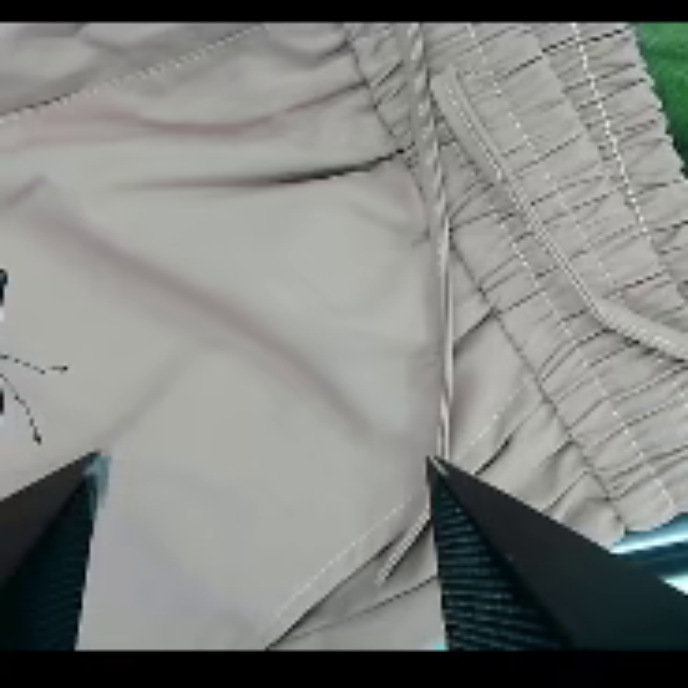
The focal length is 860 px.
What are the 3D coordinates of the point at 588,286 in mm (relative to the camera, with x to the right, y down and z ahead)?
(81, -19, 298)

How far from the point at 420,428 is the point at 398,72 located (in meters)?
0.12

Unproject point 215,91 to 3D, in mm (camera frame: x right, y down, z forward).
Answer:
(-47, -93, 316)

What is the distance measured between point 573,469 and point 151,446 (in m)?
0.16

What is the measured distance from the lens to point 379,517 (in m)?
0.32

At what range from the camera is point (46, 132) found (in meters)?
0.33

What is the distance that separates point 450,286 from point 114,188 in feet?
0.44

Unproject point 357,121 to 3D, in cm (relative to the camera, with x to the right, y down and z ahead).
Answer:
(0.4, -7.8, 30.8)

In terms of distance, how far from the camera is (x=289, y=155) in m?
0.31

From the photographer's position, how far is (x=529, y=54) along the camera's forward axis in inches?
11.54

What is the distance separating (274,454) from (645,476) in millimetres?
131

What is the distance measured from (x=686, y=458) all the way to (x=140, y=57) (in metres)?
0.24

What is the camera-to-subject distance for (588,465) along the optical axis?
0.31 meters

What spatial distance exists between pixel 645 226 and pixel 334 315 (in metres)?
0.11

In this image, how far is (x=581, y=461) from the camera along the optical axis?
30.6 centimetres

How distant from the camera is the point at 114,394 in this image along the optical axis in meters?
0.34

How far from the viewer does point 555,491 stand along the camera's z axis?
308 mm

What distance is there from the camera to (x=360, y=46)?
0.998ft
